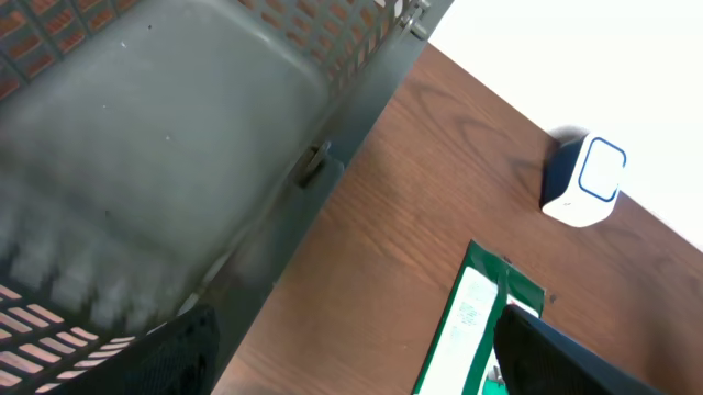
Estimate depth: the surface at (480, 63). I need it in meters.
0.57 m
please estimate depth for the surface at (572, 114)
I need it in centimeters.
57 cm
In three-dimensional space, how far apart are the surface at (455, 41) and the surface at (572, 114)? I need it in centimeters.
22 cm
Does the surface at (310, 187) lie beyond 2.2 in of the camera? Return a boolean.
true
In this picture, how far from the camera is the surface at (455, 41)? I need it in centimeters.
56 cm
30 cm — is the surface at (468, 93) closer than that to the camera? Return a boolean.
false
